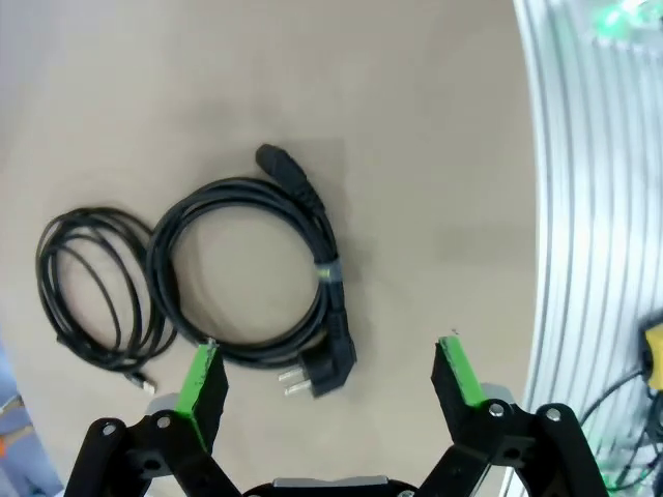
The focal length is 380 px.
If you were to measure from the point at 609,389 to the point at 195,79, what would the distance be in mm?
611

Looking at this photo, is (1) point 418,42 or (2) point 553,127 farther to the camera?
(2) point 553,127

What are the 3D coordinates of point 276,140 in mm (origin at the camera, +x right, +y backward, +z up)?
(-38, -257, 82)

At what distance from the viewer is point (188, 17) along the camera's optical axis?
248 mm

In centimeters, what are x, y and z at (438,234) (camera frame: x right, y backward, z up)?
(7.5, -25.3, 1.4)

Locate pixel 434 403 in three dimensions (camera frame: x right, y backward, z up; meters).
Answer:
(0.084, -0.277, -0.119)

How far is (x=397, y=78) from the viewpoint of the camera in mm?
238

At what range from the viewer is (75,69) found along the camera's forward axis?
0.880 ft

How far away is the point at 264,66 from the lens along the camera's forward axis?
248 millimetres

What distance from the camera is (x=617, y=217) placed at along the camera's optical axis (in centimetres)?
35.9

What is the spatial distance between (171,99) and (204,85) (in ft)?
0.101

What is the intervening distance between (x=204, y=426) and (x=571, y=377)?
476mm

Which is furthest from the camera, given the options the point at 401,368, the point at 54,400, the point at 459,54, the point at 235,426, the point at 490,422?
the point at 54,400

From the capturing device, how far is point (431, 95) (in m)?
0.237

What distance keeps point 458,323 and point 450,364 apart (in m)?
0.155

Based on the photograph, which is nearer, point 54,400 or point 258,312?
point 258,312

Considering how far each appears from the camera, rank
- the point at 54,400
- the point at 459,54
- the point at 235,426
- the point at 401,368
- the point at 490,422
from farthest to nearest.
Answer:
the point at 54,400 > the point at 235,426 > the point at 401,368 > the point at 459,54 > the point at 490,422

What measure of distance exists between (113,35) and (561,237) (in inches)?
20.06

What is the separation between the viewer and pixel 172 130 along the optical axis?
10.49 inches

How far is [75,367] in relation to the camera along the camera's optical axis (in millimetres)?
328

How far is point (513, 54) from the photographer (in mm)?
221

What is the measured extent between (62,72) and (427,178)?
35.4cm

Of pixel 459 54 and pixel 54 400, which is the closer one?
pixel 459 54
